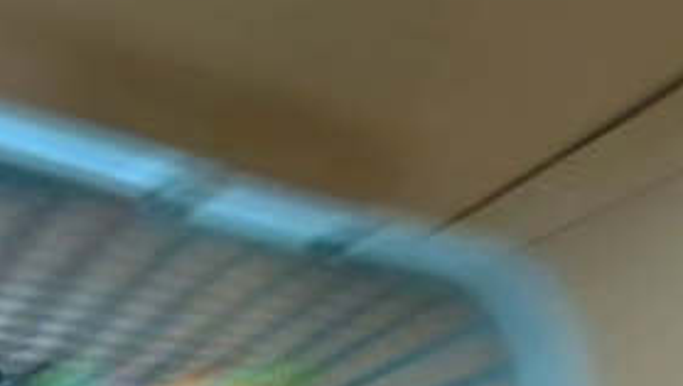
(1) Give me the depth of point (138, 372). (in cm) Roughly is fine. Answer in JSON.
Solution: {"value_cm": 58}
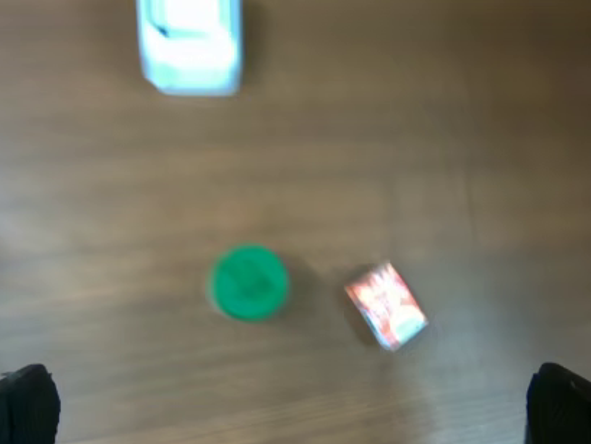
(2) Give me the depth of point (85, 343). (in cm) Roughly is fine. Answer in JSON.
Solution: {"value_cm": 45}
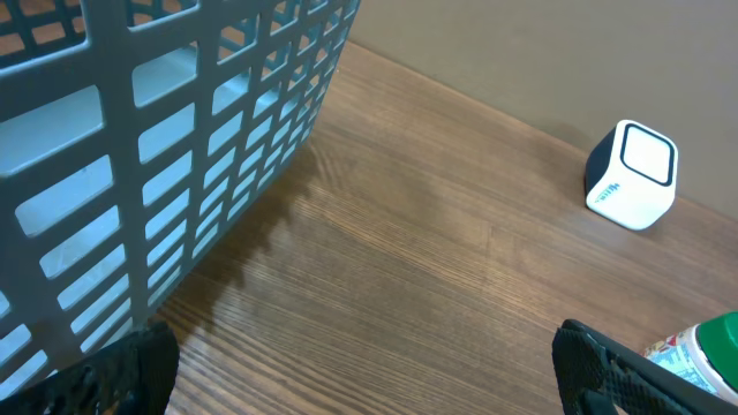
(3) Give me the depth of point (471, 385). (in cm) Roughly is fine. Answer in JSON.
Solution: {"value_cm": 28}
